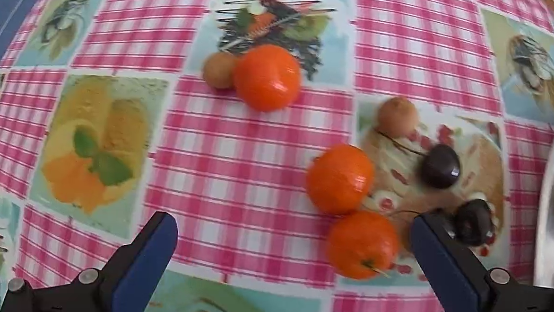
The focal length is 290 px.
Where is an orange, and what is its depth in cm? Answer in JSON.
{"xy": [268, 74], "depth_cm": 15.9}
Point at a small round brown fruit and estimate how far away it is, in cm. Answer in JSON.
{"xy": [218, 67], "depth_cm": 17.7}
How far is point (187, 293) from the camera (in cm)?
14.5
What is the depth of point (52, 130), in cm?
18.5
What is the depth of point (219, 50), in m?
0.207
